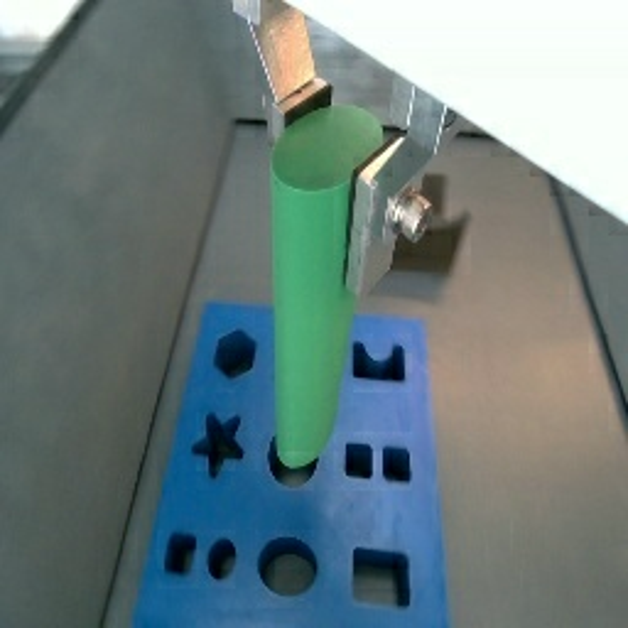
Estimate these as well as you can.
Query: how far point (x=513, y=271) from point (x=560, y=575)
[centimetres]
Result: 26.8cm
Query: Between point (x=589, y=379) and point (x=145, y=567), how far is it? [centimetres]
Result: 46.2cm
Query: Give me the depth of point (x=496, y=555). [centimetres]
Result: 33.9cm
